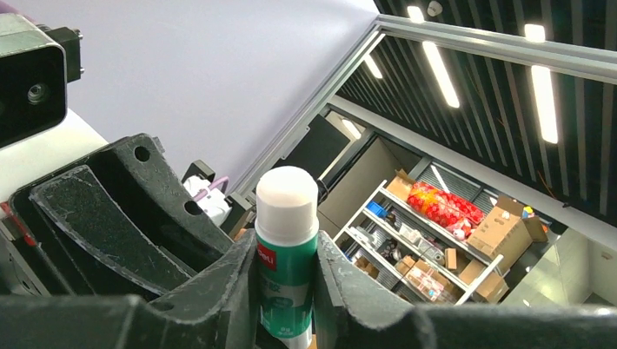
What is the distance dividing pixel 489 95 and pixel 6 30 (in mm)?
3574

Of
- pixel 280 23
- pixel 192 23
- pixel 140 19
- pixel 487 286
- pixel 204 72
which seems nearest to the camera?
pixel 140 19

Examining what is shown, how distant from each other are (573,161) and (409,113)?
186.8cm

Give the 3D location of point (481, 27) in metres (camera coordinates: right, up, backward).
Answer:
(1.161, 0.988, -2.594)

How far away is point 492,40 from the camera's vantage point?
695 mm

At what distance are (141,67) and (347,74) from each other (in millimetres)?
461

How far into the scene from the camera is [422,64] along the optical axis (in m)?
3.598

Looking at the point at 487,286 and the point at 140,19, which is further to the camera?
the point at 487,286

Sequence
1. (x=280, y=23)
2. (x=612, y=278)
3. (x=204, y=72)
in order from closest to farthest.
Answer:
(x=204, y=72)
(x=280, y=23)
(x=612, y=278)

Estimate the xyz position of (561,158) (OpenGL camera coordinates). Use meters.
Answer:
(2.124, 0.132, -3.228)

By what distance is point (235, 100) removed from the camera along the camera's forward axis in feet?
2.599

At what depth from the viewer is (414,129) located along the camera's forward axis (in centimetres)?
491.7

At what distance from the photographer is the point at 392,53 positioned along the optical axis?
3833 mm

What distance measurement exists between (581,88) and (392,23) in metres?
2.271

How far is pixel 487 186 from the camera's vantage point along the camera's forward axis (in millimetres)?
4240

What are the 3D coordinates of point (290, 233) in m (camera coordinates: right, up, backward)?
(-0.005, -0.017, -0.108)

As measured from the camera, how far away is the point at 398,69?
3.996 m

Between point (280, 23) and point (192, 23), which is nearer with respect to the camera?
point (192, 23)

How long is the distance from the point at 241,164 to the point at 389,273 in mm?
3531

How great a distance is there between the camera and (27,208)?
132mm

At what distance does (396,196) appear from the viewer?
4.331 m

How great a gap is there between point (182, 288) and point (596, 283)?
533.9 cm

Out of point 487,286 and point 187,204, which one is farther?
point 487,286
